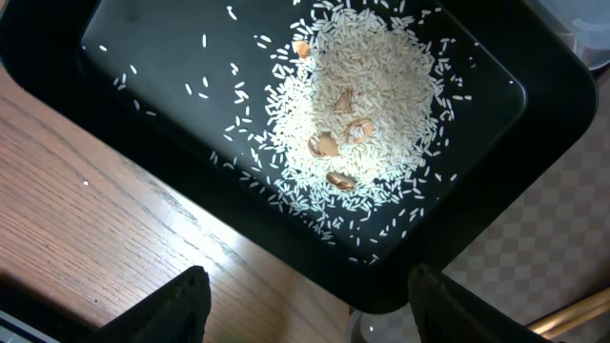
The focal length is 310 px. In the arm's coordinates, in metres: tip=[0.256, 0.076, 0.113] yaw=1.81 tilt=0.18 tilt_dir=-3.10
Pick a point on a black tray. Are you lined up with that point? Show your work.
Black tray: pixel (530, 119)
Where the gripper would land: (300, 172)
Gap right in the image ≈ 0.148 m
Gap up in the image ≈ 0.038 m
Image right, in the arm's axes = (cos(yaw), sin(yaw)) = (cos(1.81), sin(1.81)) = (-0.237, 0.972)
Image up, in the arm's axes = (-sin(yaw), cos(yaw)) = (-0.972, -0.237)
Move = gap right · image right + gap up · image up = 0.148 · (-0.237, 0.972) + 0.038 · (-0.972, -0.237) = (-0.072, 0.135) m
Goal = tip + move = (0.256, 0.076) + (-0.072, 0.135) = (0.184, 0.211) m
Length of the move = √((-0.072)² + 0.135²) = 0.153 m
Lined up (within 0.02 m)? 0.153 ≥ 0.02, so no
